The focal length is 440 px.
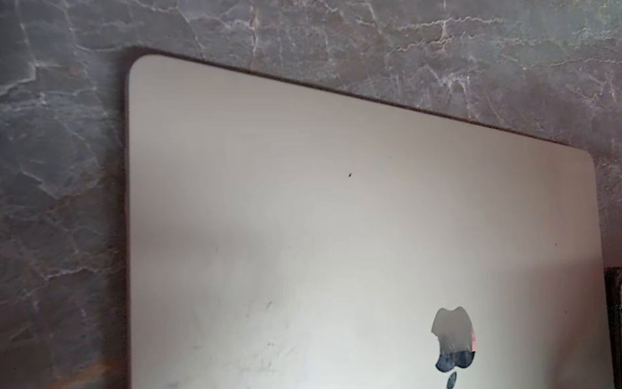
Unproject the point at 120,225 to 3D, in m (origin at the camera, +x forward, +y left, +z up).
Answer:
(0.159, 0.068, -0.011)

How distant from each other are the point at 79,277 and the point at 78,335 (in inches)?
0.72

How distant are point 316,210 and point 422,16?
0.449 feet

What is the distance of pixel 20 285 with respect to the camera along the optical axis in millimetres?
139

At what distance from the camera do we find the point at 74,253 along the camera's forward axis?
0.490 feet

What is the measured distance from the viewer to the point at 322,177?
0.195 m

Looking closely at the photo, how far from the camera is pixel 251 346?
0.166 m

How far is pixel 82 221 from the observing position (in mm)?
153

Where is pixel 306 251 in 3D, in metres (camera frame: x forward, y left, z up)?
(0.187, 0.002, -0.023)

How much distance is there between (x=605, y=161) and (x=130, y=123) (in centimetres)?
34.9

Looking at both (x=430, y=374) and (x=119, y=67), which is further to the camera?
(x=430, y=374)

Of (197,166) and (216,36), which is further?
(216,36)

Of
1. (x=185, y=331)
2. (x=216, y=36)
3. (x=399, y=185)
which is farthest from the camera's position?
(x=399, y=185)

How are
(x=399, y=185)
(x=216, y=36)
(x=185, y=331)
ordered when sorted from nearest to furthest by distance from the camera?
(x=185, y=331), (x=216, y=36), (x=399, y=185)

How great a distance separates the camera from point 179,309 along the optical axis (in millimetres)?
153

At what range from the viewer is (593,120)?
0.349 meters

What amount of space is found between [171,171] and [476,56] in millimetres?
207

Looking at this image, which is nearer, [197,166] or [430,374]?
[197,166]

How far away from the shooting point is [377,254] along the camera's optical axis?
0.206 metres

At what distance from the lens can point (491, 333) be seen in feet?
0.781

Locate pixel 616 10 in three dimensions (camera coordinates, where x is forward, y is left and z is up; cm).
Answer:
(39.6, -25.6, 14.2)

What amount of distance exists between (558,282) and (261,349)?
8.16 inches

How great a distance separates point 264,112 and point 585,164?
245 mm
